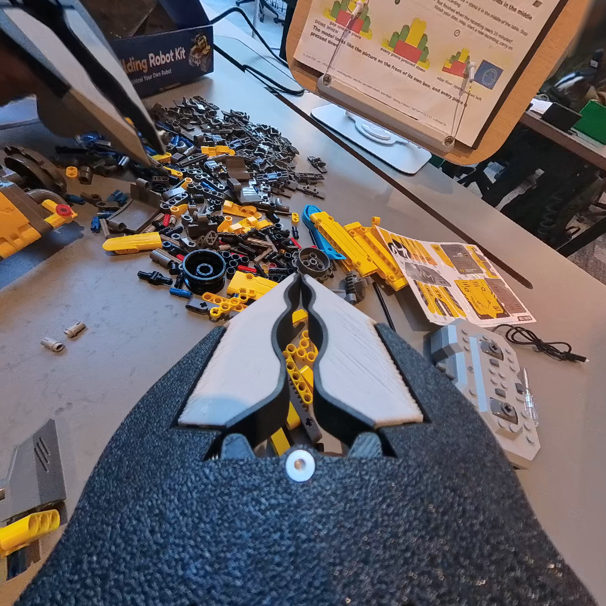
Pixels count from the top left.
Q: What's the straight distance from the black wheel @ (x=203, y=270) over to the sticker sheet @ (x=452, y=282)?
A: 10.8 in
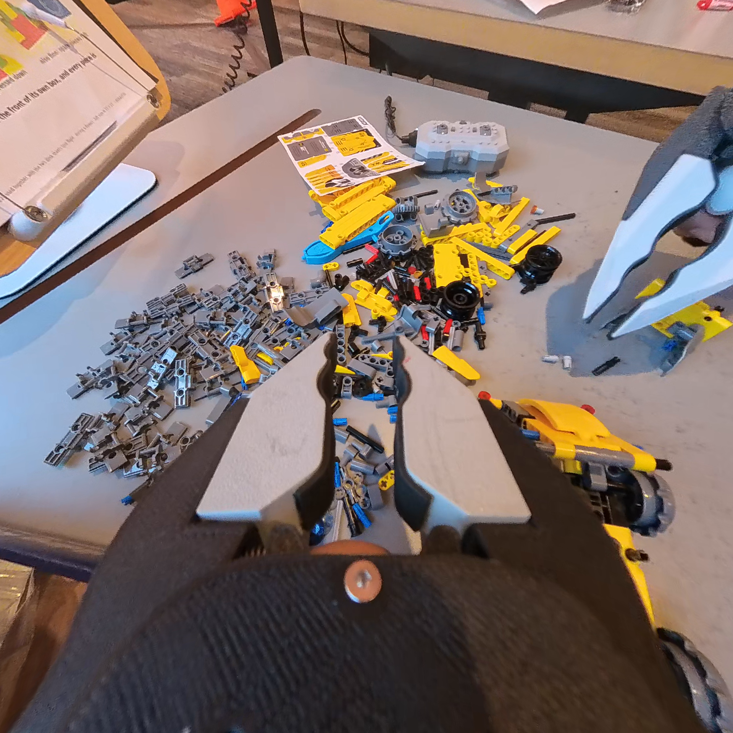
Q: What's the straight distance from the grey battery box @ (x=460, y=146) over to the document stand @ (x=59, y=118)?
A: 15.0 in
